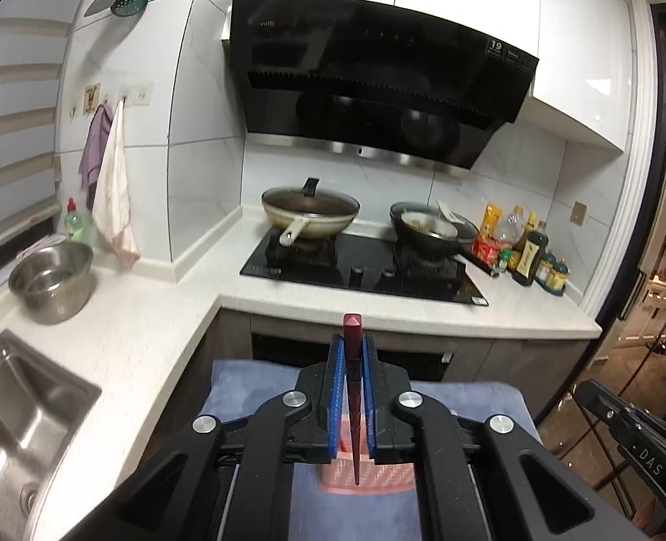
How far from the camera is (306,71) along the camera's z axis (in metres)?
0.70

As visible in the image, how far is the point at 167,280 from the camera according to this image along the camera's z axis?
70.1 centimetres

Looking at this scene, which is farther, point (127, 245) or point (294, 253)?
point (294, 253)

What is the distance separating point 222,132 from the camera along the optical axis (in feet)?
2.77

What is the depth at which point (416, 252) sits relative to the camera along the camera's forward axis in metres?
0.97

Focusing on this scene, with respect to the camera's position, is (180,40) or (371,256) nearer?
(180,40)

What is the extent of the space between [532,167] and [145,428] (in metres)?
1.58

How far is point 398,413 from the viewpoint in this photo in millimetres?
71

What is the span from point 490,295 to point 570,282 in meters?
0.49

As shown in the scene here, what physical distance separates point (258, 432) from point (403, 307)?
29.20 inches

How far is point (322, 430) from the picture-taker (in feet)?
0.22

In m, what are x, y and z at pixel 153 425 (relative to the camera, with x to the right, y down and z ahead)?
(-0.308, 0.260, 0.380)

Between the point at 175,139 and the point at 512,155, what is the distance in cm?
127.5

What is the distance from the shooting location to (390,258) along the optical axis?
1.04m

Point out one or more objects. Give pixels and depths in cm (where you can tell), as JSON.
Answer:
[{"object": "steel bowl", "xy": [52, 280]}, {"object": "dark red chopstick", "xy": [353, 385]}, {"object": "pink utensil basket", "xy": [366, 481], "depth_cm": 34.7}, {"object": "white L-shaped counter", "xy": [160, 328], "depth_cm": 55.4}, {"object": "blue mat", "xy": [352, 529]}, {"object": "black hob", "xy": [366, 270], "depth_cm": 93.3}]

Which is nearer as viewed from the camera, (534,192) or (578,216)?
(578,216)

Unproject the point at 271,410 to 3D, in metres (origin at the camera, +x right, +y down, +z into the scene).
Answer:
(-0.017, 0.037, 0.071)

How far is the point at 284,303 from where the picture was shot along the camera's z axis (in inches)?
28.25
